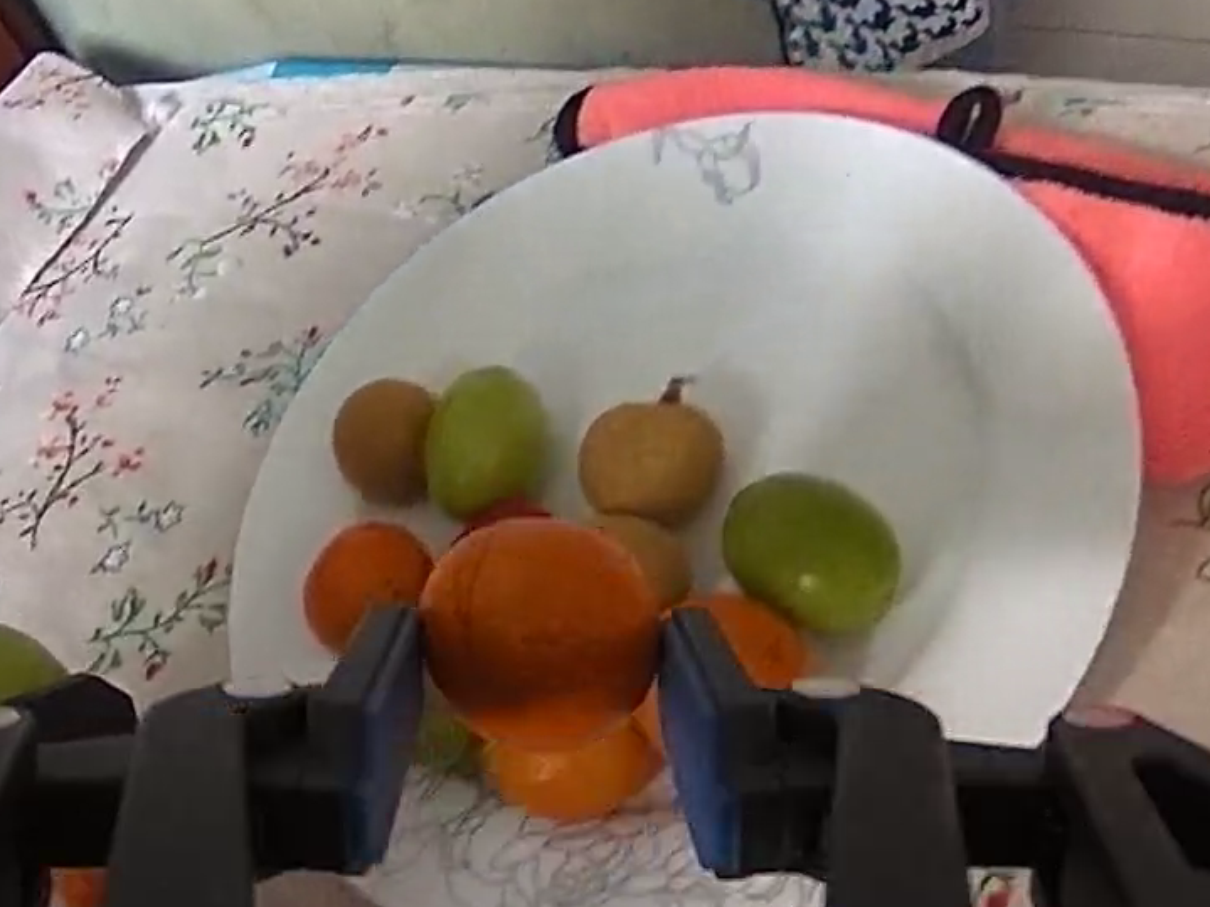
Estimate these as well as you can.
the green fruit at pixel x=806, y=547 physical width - 26 millimetres
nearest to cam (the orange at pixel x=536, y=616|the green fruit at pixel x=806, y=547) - the orange
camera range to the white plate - 276 millimetres
